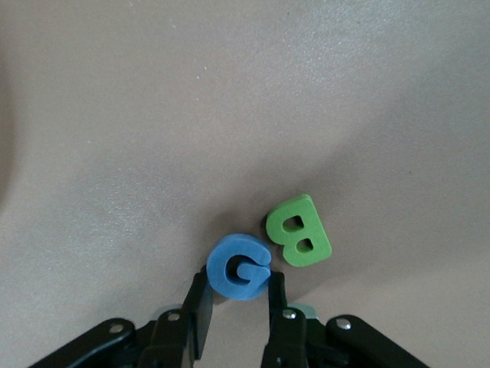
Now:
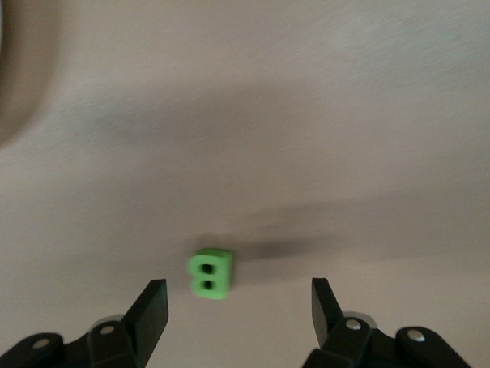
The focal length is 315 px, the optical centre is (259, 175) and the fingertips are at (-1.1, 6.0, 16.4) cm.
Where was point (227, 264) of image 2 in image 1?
[313, 207]
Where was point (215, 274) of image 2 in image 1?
[307, 226]
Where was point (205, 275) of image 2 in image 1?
[296, 232]
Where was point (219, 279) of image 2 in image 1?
[313, 231]
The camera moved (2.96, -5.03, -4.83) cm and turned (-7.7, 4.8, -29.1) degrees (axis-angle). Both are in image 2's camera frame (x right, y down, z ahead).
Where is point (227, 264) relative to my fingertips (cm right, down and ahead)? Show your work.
Same point in image 1: (313, 207)
Lens distortion: small
Without the rotation = (313, 207) rotated by (7.7, -4.8, 29.1) degrees = (275, 182)
Shift in y = 182 - 264 = -82 px
Pixels from centre = 182 - 175 = 7 px
Depth = (focal length * move down - pixels from centre * move ahead) / shift = (315 * (-5.03) - 7 * (-4.83)) / (-82) = (-1584.45 - (-33.81)) / (-82) = -1550.64 / (-82) = 18.9 cm
Right of the camera = (x - centre x) * depth / focal length = (227 - 259) * 18.9 / 315 = -1.9 cm
Down from the camera = (y - centre y) * depth / focal length = (264 - 175) * 18.9 / 315 = 5.3 cm
Offset = (right, down, depth) - fingertips = (-1.9, 5.3, 18.9) - (-1.1, 6.0, 16.4) = (-0.8, -0.7, 2.5) cm
Between the fingers? no
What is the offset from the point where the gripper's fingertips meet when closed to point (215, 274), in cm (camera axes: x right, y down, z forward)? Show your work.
Same point in image 1: (307, 226)
Lens distortion: small
Without the rotation = (307, 226) rotated by (7.7, -4.8, 29.1) degrees = (261, 195)
Shift in y = 195 - 274 = -79 px
Pixels from centre = 195 - 175 = 20 px
Depth = (focal length * move down - pixels from centre * move ahead) / shift = (315 * (-5.03) - 20 * (-4.83)) / (-79) = (-1584.45 - (-96.6)) / (-79) = -1487.85 / (-79) = 18.8 cm
Right of the camera = (x - centre x) * depth / focal length = (215 - 259) * 18.8 / 315 = -2.6 cm
Down from the camera = (y - centre y) * depth / focal length = (274 - 175) * 18.8 / 315 = 5.9 cm
Offset = (right, down, depth) - fingertips = (-2.6, 5.9, 18.8) - (-1.1, 6.0, 16.4) = (-1.5, -0.1, 2.4) cm
Between the fingers? no
